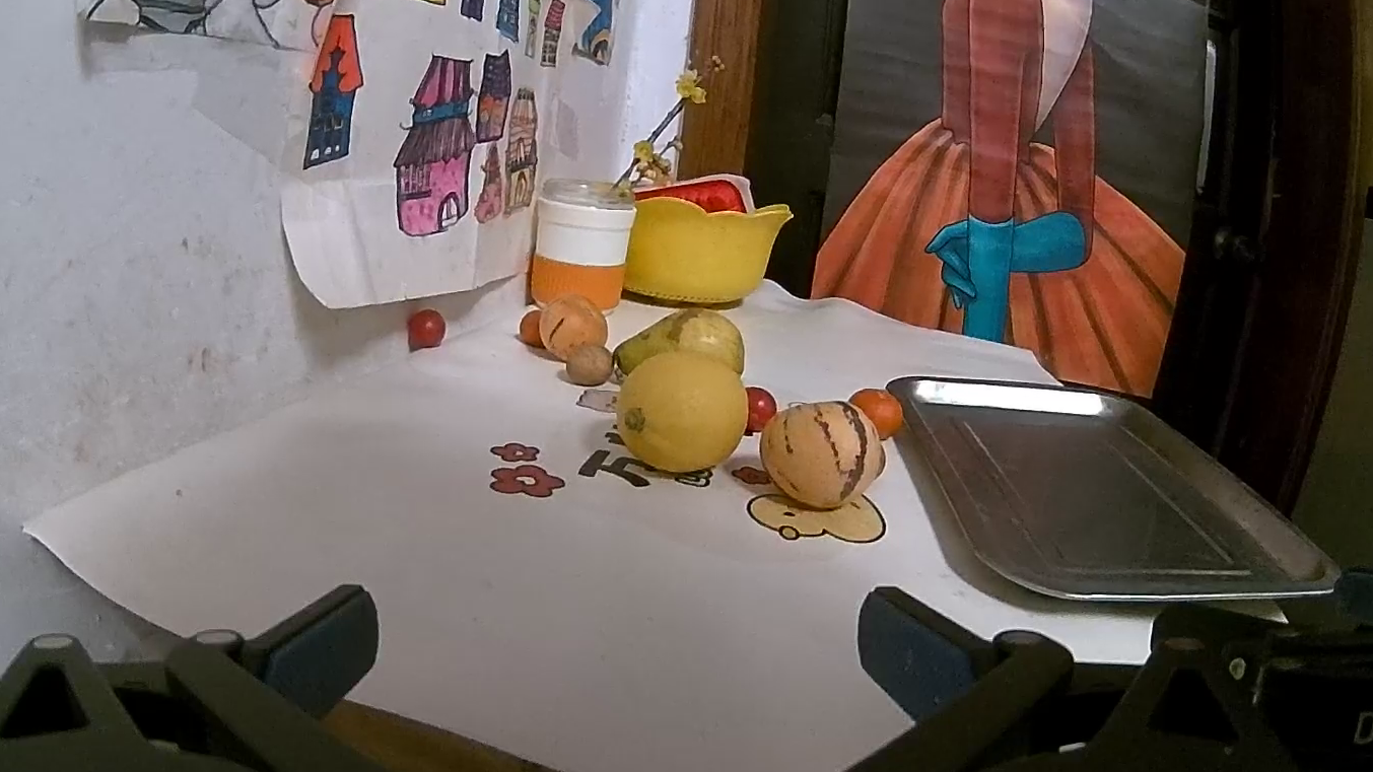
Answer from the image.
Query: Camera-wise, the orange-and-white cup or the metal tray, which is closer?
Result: the metal tray
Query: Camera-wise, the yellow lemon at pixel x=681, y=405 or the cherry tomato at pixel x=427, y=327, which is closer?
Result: the yellow lemon
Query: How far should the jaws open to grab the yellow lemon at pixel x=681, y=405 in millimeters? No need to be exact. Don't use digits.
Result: fifty-seven millimetres
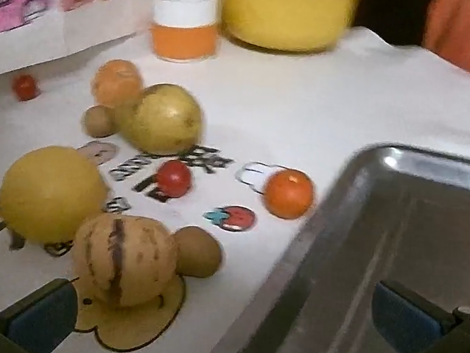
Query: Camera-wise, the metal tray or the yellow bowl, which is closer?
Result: the metal tray
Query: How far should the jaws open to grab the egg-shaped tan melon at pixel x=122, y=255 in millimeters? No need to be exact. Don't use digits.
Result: forty-eight millimetres
